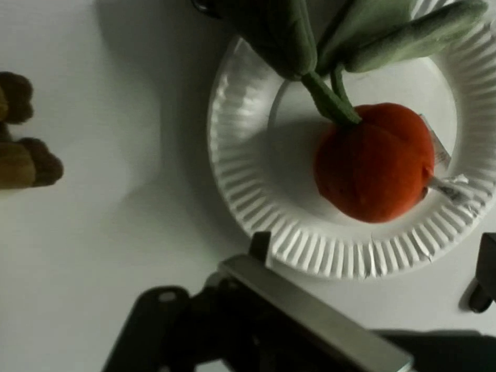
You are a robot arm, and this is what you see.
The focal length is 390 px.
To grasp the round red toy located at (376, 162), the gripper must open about 2.6 inches.
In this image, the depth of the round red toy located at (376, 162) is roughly 8.5 inches.
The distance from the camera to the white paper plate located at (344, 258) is 12.1 inches.
